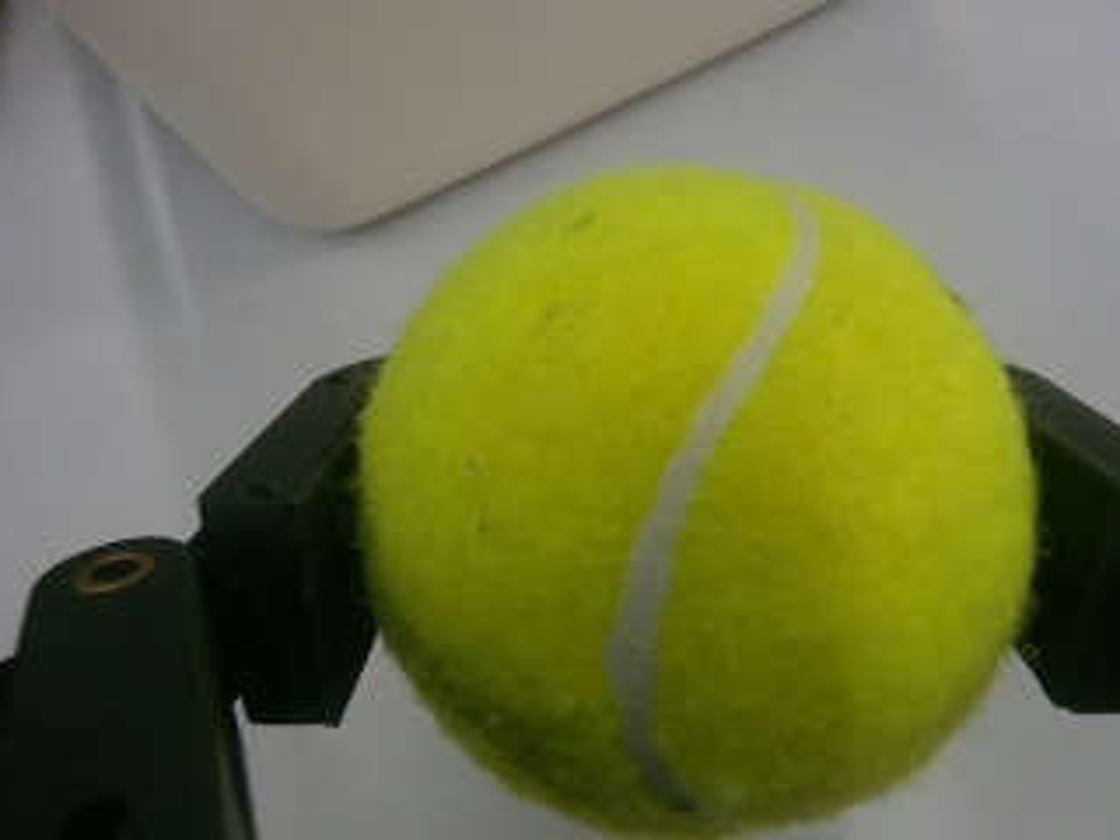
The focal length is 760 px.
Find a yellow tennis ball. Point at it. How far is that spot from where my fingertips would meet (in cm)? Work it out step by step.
Where the fingertips would meet: at (675, 463), depth: about 11.2 cm
Yellow tennis ball: at (698, 502), depth: about 6.1 cm
Ahead = object depth - fingertip depth = 6.1 - 11.2 = -5.1 cm
Right of the fingertips: about -0.2 cm
Down from the fingertips: about 0.0 cm
Total distance = sqrt(ahead^2 + right^2 + down^2) = sqrt((-5.1)^2 + (-0.2)^2 + 0.0^2) = 5.1 cm
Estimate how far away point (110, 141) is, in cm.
27.7
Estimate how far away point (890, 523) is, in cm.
6.2
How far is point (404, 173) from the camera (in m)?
0.228
